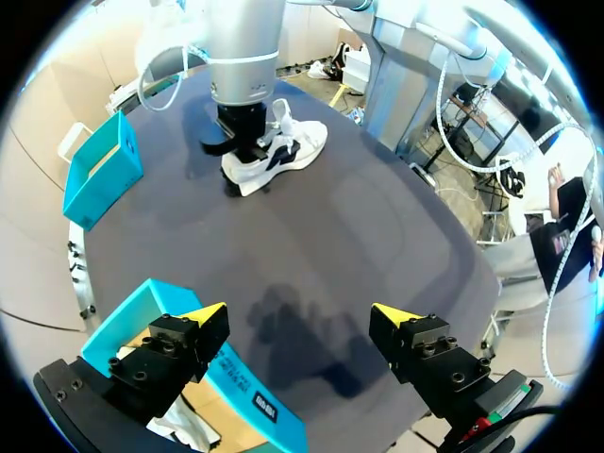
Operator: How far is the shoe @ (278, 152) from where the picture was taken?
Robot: 0.406 meters
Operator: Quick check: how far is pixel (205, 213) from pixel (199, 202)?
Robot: 0.038 meters
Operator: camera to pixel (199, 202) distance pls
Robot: 0.433 meters
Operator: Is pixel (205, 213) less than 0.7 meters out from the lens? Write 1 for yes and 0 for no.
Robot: 1
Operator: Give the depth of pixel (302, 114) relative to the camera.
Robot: 0.568 meters
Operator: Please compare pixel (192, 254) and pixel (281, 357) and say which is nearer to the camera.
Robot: pixel (281, 357)
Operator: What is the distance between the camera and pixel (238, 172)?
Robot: 0.382 meters
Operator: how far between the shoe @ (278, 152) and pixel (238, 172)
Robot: 0.097 meters
